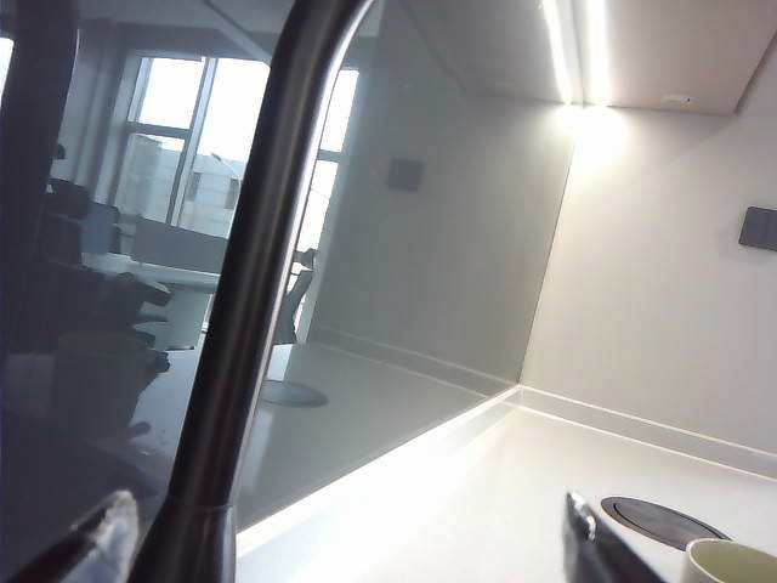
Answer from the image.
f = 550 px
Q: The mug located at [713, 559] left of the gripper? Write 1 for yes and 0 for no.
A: 0
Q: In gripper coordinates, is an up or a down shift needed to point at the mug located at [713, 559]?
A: Down.
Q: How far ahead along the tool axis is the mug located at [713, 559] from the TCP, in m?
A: 0.205 meters.
